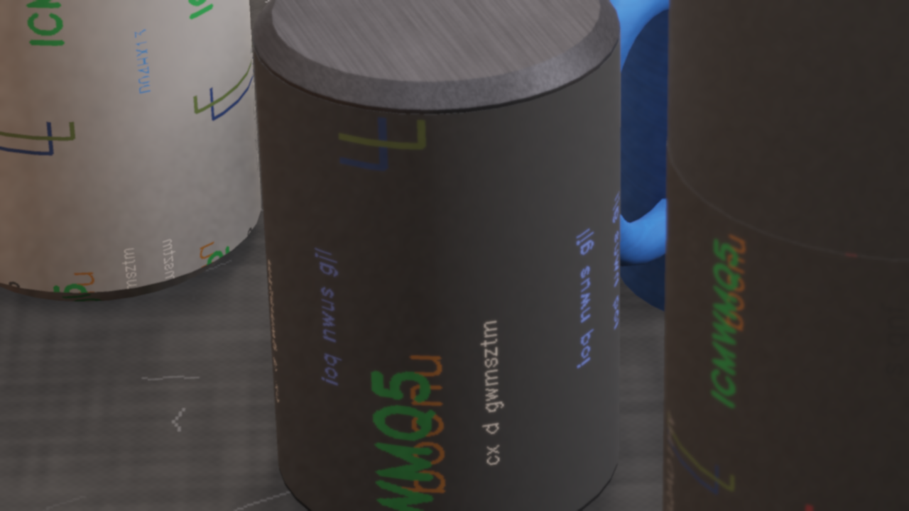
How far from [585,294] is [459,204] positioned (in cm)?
4.1

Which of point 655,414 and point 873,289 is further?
point 655,414

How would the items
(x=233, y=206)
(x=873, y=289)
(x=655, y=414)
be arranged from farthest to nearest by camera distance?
(x=233, y=206), (x=655, y=414), (x=873, y=289)

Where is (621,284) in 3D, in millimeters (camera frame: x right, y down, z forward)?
(40, 7, 765)

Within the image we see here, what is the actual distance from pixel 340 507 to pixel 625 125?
12.9cm

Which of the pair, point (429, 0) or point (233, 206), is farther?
point (233, 206)

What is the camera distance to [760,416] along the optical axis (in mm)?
494

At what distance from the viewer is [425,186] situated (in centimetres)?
62.2

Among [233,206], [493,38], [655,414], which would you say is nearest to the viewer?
[493,38]

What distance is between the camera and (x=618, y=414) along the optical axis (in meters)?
0.687

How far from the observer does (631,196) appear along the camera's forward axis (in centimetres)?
75.0

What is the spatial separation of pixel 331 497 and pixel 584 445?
5.4 centimetres

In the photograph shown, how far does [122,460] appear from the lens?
703 millimetres

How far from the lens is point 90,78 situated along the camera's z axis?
728mm

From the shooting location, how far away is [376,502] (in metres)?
0.662

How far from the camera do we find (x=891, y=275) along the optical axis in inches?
18.58

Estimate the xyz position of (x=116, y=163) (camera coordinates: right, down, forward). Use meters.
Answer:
(-0.078, -0.021, 0.740)

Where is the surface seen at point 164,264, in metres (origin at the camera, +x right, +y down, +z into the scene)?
(-0.069, 0.002, 0.757)

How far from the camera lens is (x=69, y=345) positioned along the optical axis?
746 millimetres

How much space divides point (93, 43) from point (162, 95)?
0.022 meters

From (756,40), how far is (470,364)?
18.9 cm
